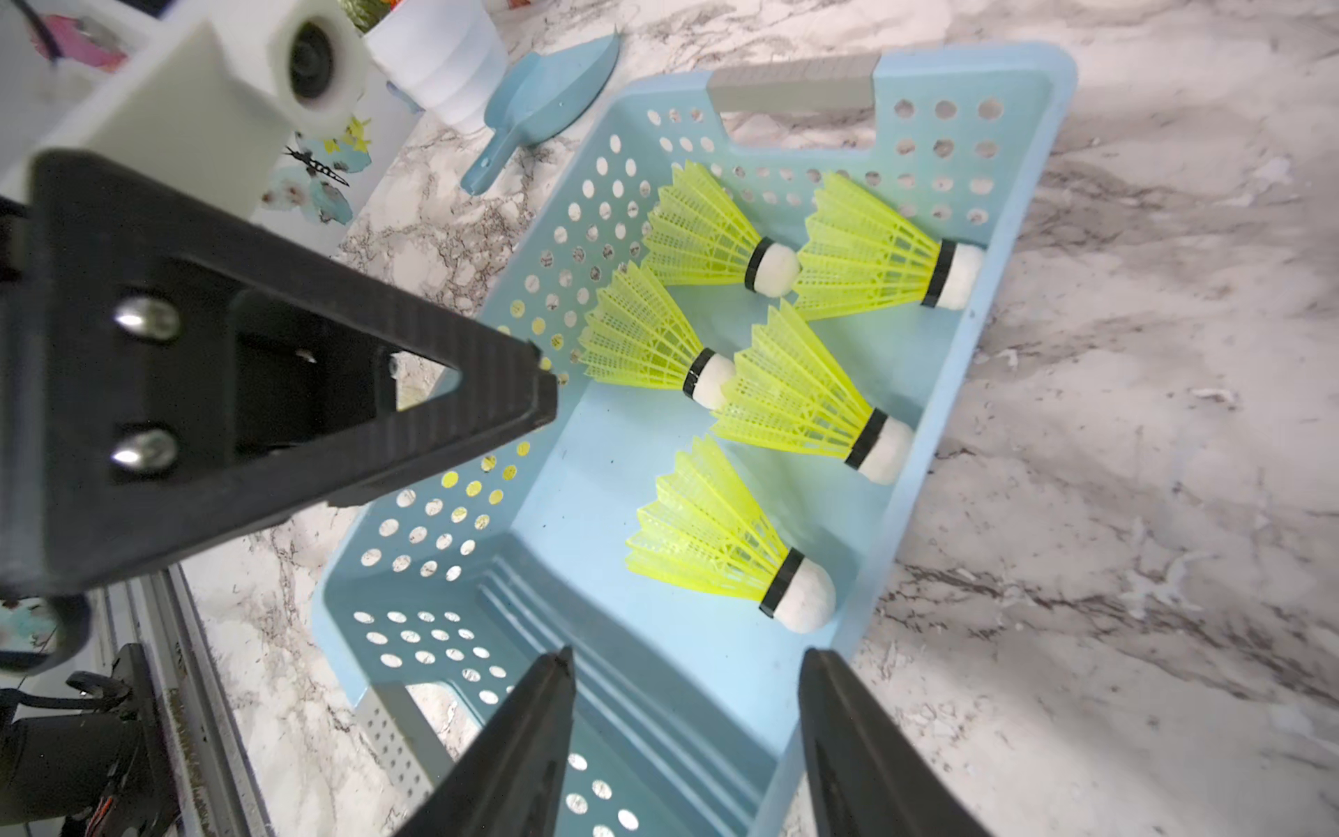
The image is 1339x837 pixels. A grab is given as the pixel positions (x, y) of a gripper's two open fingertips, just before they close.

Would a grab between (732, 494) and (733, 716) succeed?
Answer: No

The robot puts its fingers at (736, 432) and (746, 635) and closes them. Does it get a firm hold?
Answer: Yes

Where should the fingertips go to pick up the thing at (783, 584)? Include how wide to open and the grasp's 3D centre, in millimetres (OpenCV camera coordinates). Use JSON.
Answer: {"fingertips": [[666, 622], [780, 476]], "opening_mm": 75, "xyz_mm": [21, 52, 198]}

